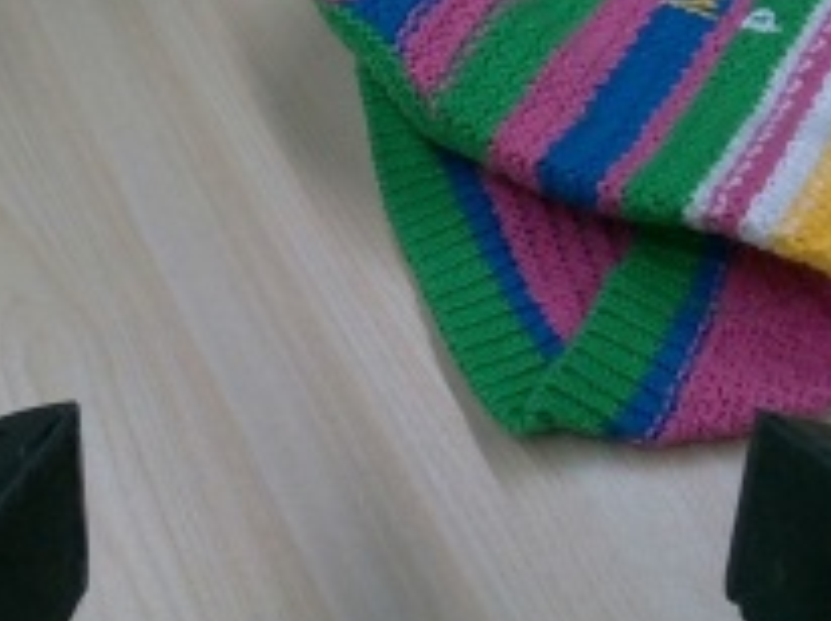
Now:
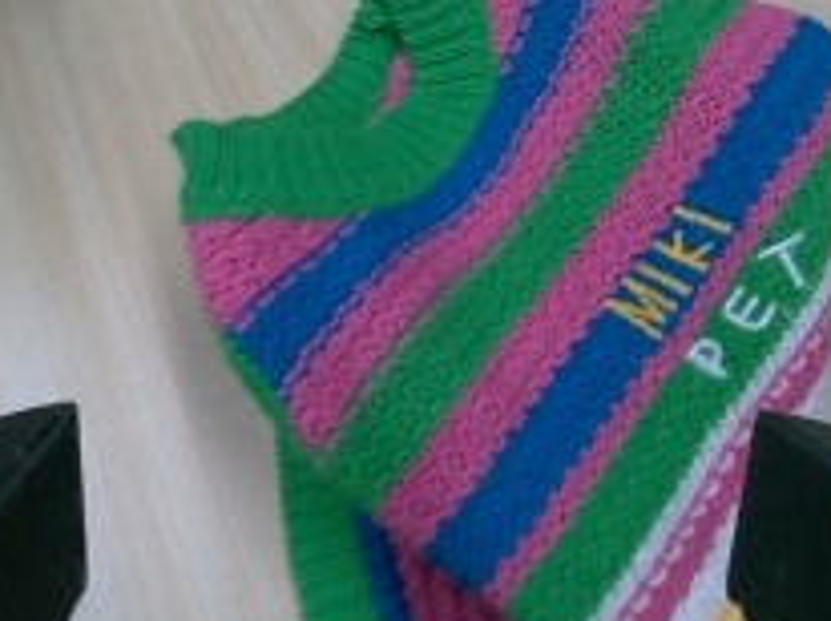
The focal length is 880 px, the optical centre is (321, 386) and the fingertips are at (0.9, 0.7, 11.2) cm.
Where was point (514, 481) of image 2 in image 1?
[607, 119]
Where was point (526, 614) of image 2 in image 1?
[640, 194]
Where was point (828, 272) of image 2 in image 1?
out of view
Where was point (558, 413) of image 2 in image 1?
[635, 75]
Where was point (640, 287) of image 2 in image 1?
out of view
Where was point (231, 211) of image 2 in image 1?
out of view
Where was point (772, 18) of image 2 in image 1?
out of view
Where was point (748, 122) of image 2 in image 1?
out of view
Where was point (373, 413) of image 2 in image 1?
[476, 66]
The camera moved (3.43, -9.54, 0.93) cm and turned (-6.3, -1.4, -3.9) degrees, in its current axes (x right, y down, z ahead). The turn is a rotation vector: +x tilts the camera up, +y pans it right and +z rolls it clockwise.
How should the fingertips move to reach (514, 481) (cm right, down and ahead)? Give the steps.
Match in image 1: (607, 119)
Lens distortion: small
Corrected for the turn = (607, 119) rotated by (6.3, 1.4, 3.9) degrees = (665, 29)
Disparity in y = 29 - 481 = -452 px
Pixels from centre = 29 - 386 = -357 px
Depth = (focal length * move down - pixels from centre * move ahead) / disparity = (880 * (-9.54) - (-357) * 0.93) / (-452) = (-8395.2 - (-332.01)) / (-452) = -8063.19 / (-452) = 17.8 cm
Right of the camera = (x - centre x) * depth / focal length = (514 - 321) * 17.8 / 880 = 3.9 cm
Down from the camera = (y - centre y) * depth / focal length = (481 - 386) * 17.8 / 880 = 1.9 cm
From the fingertips = (right, down, depth) - fingertips = (3.9, 1.9, 17.8) - (0.9, 0.7, 11.2) = (3.0, 1.2, 6.6) cm
If I closed now, would that point be between the fingertips? no
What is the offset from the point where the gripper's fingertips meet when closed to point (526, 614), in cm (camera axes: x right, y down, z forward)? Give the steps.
Match in image 1: (640, 194)
Lens distortion: small
Corrected for the turn = (640, 194) rotated by (6.3, 1.4, 3.9) degrees = (691, 112)
Disparity in y = 112 - 614 = -502 px
Pixels from centre = 112 - 386 = -274 px
Depth = (focal length * move down - pixels from centre * move ahead) / disparity = (880 * (-9.54) - (-274) * 0.93) / (-502) = (-8395.2 - (-254.82)) / (-502) = -8140.38 / (-502) = 16.2 cm
Right of the camera = (x - centre x) * depth / focal length = (526 - 321) * 16.2 / 880 = 3.8 cm
Down from the camera = (y - centre y) * depth / focal length = (614 - 386) * 16.2 / 880 = 4.2 cm
From the fingertips = (right, down, depth) - fingertips = (3.8, 4.2, 16.2) - (0.9, 0.7, 11.2) = (2.9, 3.5, 5.0) cm
If I closed now, would that point be between the fingertips? no
